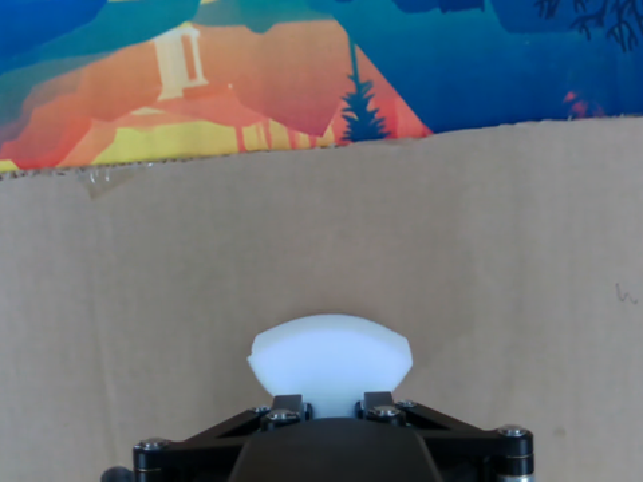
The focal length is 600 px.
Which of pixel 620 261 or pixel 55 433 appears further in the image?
pixel 55 433

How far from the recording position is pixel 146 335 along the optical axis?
0.294 metres

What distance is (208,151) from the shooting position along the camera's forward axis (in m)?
0.286

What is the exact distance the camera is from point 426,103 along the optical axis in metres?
0.279

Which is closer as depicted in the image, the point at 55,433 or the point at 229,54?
the point at 229,54

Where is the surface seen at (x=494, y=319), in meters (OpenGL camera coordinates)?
(0.083, -0.037, -0.286)

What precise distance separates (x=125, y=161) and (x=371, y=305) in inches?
5.32

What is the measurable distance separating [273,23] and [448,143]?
0.317ft

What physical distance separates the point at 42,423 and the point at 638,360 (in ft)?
0.953

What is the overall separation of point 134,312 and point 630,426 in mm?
245

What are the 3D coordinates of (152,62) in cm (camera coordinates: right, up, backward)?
(-7.8, 8.2, -28.3)

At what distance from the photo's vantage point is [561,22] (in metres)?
0.272

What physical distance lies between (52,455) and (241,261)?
0.445 ft

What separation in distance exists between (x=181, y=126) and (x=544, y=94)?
0.551 ft

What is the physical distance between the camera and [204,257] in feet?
0.950

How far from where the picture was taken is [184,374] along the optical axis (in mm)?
295

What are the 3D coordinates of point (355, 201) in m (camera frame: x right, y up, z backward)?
(0.016, 0.019, -0.284)

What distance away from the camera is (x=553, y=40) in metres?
0.273

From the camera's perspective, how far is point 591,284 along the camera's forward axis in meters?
0.283

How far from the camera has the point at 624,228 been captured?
10.99 inches
